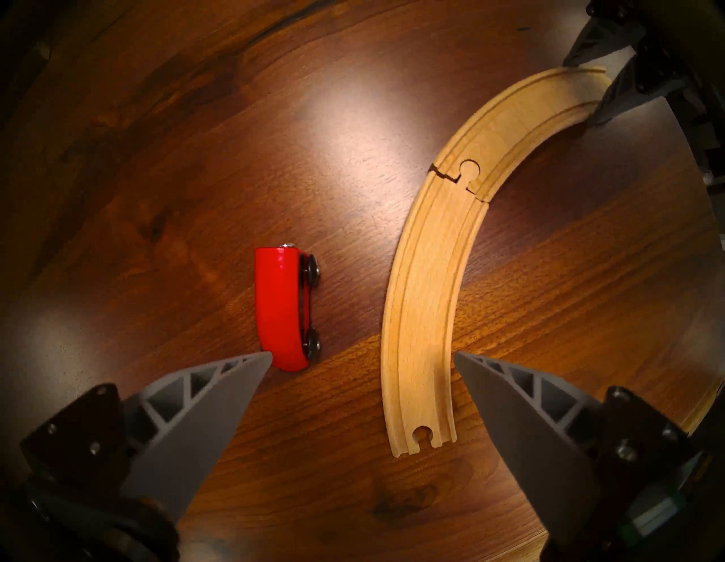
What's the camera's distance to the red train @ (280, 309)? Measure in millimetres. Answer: About 131 mm.
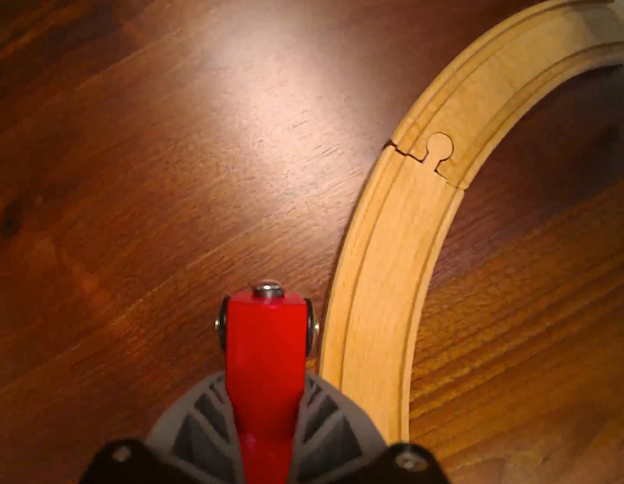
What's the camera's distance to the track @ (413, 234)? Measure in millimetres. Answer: About 168 mm.
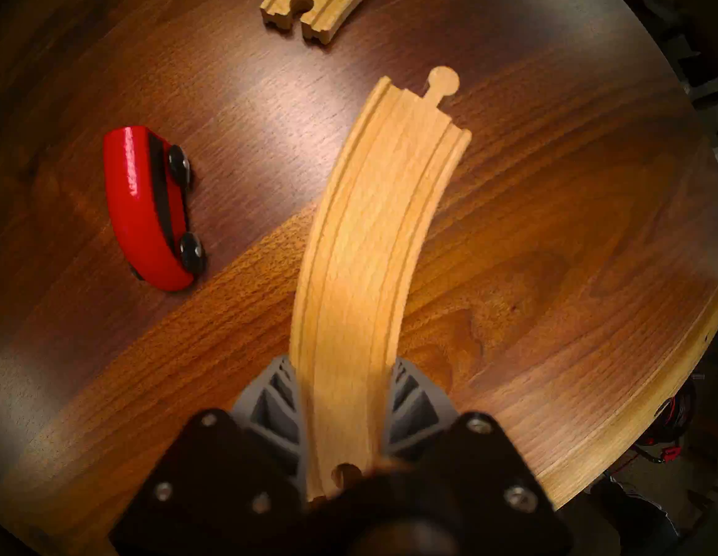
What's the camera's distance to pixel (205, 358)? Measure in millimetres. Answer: About 149 mm.
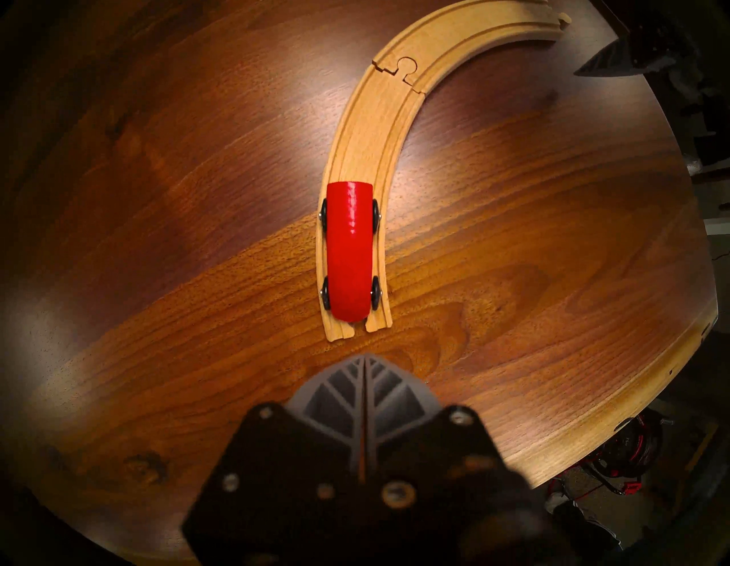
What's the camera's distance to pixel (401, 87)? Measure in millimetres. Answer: About 156 mm.
